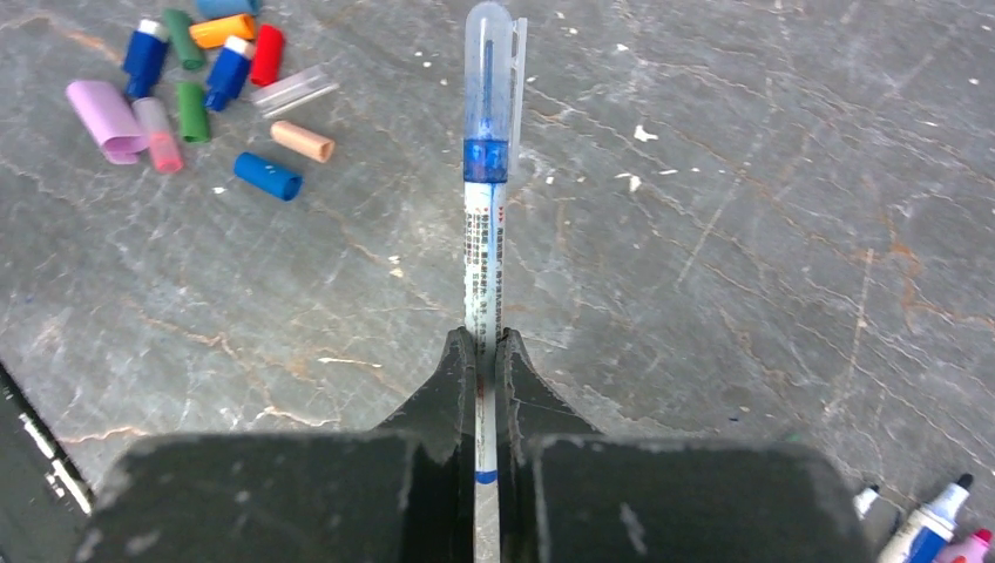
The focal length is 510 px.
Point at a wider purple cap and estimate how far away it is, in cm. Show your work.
Pixel: (97, 102)
Edge pixels: (89, 132), (128, 106)
Apparent span = √((128 − 89)² + (132 − 106)²) = 47 px
True span ≈ 2.3 cm
Distance from the camera = focal length × true span ÷ apparent span = 510 × 2.3 ÷ 47 = 25.0 cm
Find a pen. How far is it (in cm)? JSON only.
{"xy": [492, 126], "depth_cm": 12.7}
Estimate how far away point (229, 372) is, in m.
0.271
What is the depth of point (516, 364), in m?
0.114
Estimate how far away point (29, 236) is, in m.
0.286
